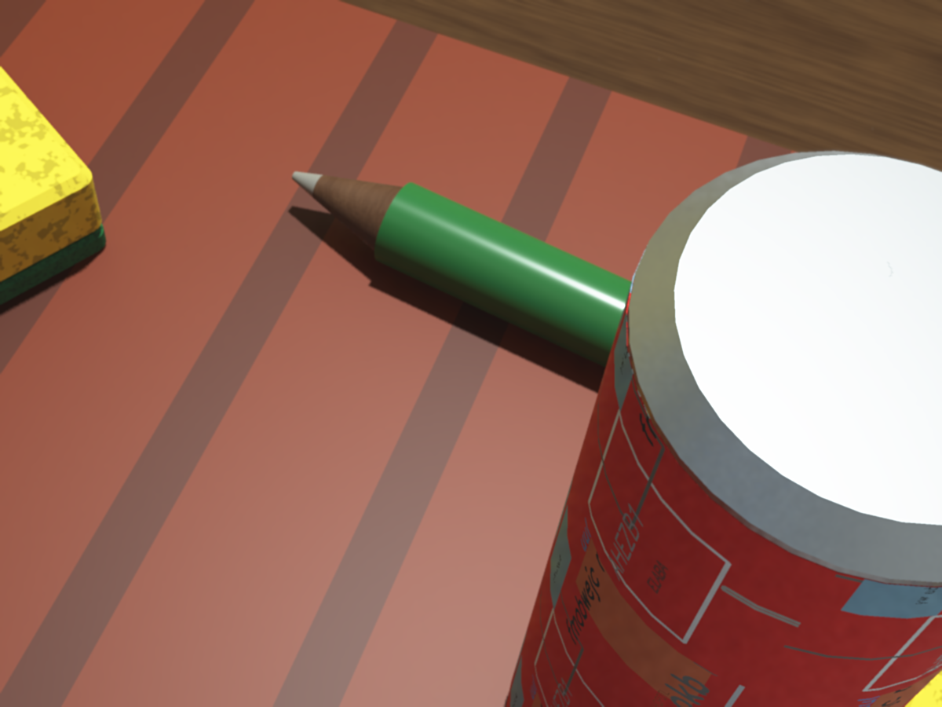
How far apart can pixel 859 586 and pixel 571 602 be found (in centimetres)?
5.6

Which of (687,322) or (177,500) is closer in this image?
(687,322)

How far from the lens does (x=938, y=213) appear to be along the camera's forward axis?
151 millimetres

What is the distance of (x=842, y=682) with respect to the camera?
154mm

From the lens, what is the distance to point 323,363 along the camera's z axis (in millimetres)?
292

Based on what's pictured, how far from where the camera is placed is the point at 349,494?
276 millimetres

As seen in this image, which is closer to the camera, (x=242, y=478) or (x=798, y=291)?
(x=798, y=291)

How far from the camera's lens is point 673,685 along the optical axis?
0.551 ft

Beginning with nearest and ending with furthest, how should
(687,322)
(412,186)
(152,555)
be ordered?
1. (687,322)
2. (152,555)
3. (412,186)

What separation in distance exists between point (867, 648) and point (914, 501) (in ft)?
0.072

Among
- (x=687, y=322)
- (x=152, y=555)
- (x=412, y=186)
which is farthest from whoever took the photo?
(x=412, y=186)

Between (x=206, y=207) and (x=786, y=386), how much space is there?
0.200 metres

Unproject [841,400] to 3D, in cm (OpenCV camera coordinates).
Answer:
(3.6, 0.5, 13.7)

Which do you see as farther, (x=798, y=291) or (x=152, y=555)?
(x=152, y=555)

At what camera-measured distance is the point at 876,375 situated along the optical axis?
13.8cm

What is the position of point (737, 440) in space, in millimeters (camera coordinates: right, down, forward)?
(25, 8, 133)

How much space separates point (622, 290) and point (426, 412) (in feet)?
0.155

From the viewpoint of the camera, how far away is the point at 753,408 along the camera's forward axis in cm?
13.5

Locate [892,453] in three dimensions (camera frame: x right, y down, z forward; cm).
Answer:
(4.0, 1.0, 13.4)

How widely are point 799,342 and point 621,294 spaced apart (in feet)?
0.477

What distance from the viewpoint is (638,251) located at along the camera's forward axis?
12.39 inches

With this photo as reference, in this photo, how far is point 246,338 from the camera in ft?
0.964
